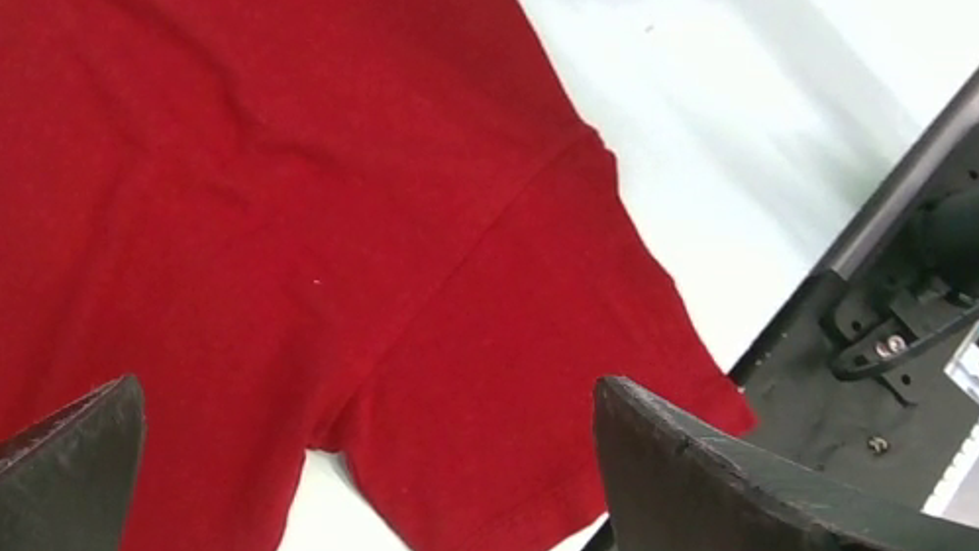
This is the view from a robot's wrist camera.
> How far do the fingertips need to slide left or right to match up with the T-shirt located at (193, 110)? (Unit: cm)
8.5 left
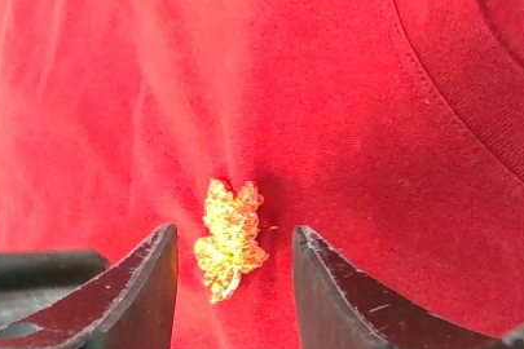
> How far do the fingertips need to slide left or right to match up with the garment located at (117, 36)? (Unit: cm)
5.5 left
